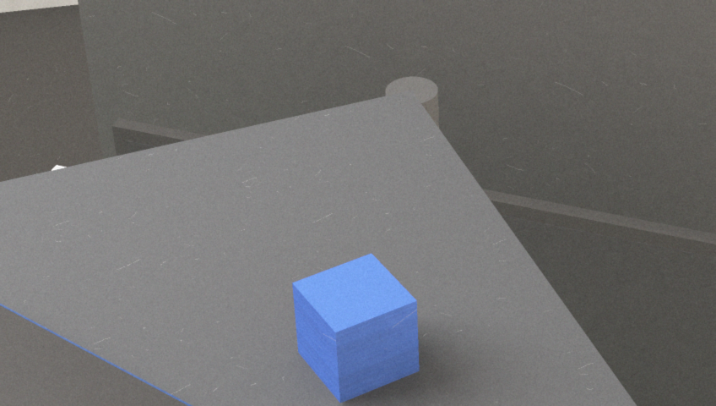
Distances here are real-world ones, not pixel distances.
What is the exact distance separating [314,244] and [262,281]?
26mm

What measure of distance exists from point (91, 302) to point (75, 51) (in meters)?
3.171

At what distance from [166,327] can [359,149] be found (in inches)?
4.68

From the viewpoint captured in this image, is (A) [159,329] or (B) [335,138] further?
(B) [335,138]

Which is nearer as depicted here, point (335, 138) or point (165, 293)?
point (165, 293)

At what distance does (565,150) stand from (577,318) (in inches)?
7.42

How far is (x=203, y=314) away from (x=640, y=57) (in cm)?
51.1

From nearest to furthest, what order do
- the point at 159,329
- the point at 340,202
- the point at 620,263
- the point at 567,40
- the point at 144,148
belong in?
the point at 159,329 < the point at 340,202 < the point at 620,263 < the point at 144,148 < the point at 567,40

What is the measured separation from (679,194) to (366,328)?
57.5cm

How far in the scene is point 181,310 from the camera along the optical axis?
0.572 metres

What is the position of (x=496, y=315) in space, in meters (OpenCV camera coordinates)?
(0.045, 0.036, 0.562)

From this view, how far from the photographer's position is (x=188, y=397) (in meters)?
0.536

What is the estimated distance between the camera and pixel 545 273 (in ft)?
2.962

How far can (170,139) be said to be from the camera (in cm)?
95.4

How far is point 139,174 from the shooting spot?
638mm

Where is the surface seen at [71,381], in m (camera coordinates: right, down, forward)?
(-0.089, 0.055, 0.533)

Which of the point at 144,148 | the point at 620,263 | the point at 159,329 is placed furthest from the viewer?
the point at 144,148

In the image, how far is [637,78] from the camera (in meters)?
1.025

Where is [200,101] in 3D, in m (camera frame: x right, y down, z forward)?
(-0.107, -0.069, 1.171)

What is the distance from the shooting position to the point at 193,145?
65.2 centimetres

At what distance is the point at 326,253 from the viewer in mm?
594

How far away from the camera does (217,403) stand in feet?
1.752

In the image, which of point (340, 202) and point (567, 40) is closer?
point (340, 202)
